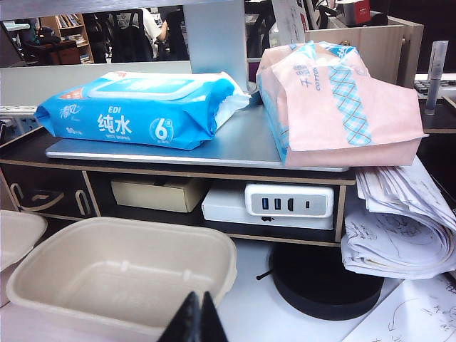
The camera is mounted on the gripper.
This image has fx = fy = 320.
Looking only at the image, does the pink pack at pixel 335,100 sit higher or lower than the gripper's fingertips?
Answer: The pink pack at pixel 335,100 is higher in the image.
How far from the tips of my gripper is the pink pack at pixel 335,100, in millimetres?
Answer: Distance is 200 millimetres.
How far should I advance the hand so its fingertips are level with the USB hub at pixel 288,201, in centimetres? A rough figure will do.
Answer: Close to 17 centimetres.
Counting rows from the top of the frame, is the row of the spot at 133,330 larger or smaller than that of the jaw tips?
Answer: The row number is larger for the spot at 133,330.
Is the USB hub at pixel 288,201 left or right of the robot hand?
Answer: Right, judging by the image.
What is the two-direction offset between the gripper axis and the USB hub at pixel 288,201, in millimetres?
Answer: Go 56 millimetres right and 93 millimetres down.
